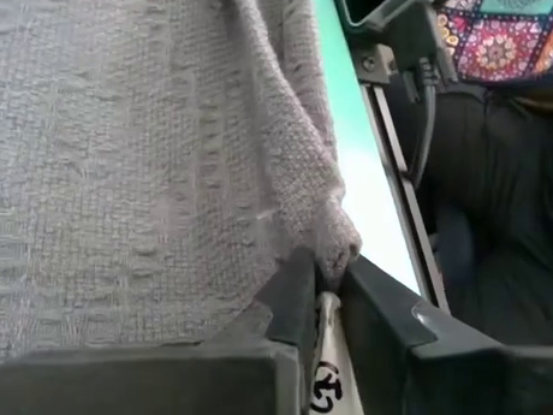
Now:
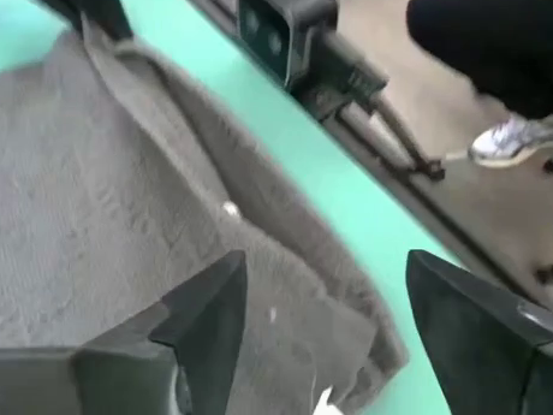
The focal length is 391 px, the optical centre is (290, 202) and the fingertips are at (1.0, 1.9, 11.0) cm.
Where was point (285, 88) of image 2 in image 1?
[347, 30]
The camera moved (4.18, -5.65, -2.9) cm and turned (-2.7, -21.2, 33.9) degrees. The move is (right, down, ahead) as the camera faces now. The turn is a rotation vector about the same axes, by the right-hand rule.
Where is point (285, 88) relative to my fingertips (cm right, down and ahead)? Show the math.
Same point in image 1: (347, 30)
Lens distortion: small
With the camera's turn undone = (347, 30) rotated by (2.7, 21.2, -33.9) degrees = (374, -53)
Disparity in y = -53 - 88 = -141 px
Pixels from centre = -53 - 202 = -255 px
Depth = (focal length · move down - pixels from centre · move ahead) / disparity = (391 · (-5.65) - (-255) · (-2.9)) / (-141) = (-2209.15 - 739.5) / (-141) = -2948.65 / (-141) = 20.9 cm
Right of the camera = (x - centre x) · depth / focal length = (285 - 290) · 20.9 / 391 = -0.3 cm
Down from the camera = (y - centre y) · depth / focal length = (88 - 202) · 20.9 / 391 = -6.1 cm
Offset = (right, down, depth) - fingertips = (-0.3, -6.1, 20.9) - (1.0, 1.9, 11.0) = (-1.3, -8.0, 9.9) cm
Is that point where the fingertips would close? no
